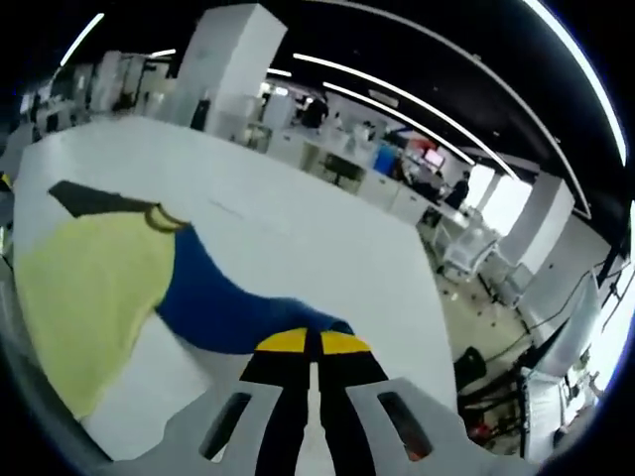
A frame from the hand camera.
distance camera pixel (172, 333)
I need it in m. 0.23
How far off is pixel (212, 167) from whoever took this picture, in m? 0.71
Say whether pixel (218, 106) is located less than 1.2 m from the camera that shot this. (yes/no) No
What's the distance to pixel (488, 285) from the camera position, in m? 2.36
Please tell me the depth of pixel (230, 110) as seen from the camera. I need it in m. 2.30
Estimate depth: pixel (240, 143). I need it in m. 2.79
